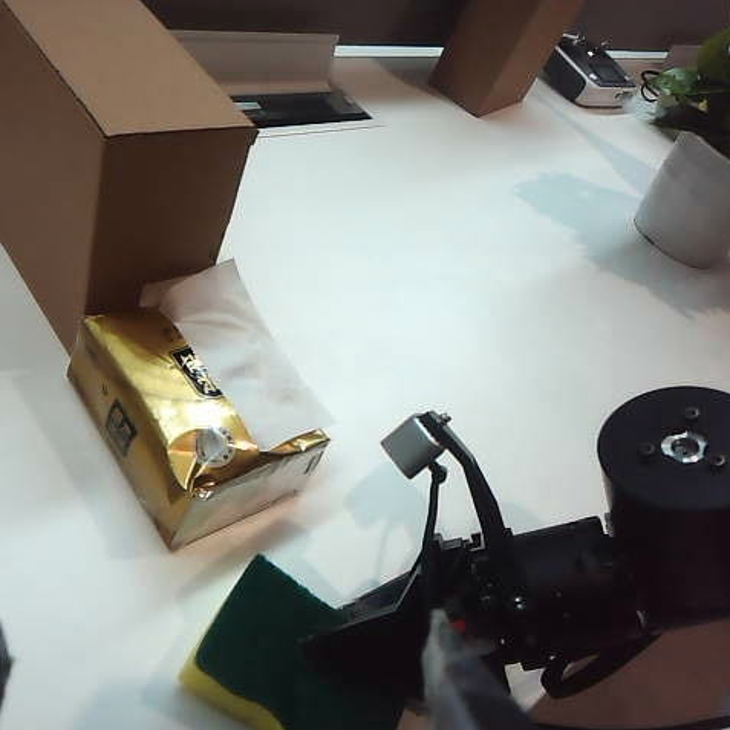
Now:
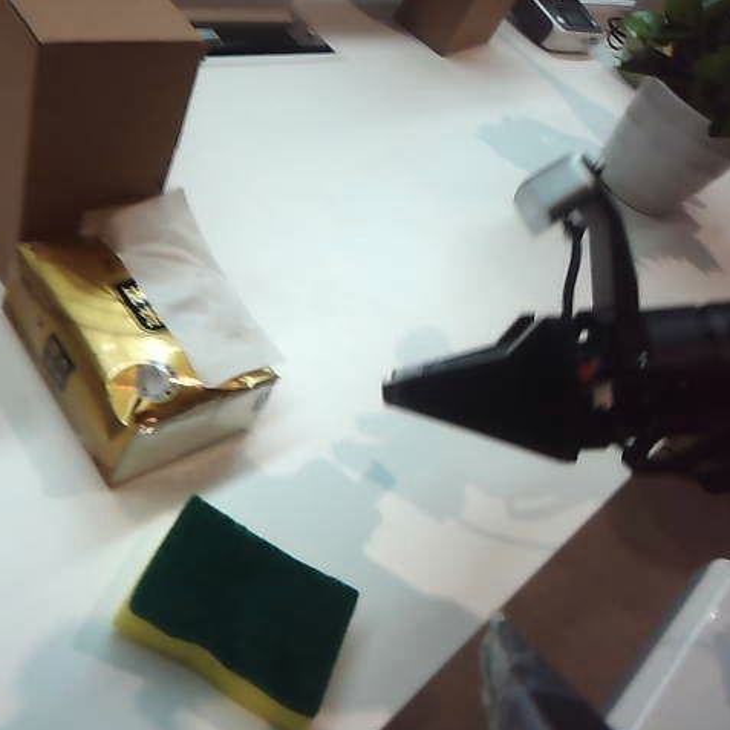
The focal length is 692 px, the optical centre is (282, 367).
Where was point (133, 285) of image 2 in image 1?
[191, 353]
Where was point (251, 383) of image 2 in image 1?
[304, 446]
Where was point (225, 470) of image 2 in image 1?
[281, 531]
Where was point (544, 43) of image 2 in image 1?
[577, 99]
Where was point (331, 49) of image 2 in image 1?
[368, 116]
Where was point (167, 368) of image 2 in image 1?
[224, 432]
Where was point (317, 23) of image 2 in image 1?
[354, 91]
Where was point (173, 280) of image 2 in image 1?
[227, 347]
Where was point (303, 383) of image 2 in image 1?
[353, 444]
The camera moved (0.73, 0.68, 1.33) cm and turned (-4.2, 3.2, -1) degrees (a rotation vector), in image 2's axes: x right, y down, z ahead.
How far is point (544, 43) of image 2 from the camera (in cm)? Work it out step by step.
In image 1: (577, 99)
Lens distortion: small
With the camera's turn undone = (577, 99) rotated by (4.2, -3.2, 1) degrees = (546, 51)
Disparity in y = 51 - 43 = 8 px, too small to triangulate
Depth ≈ 114.9 cm
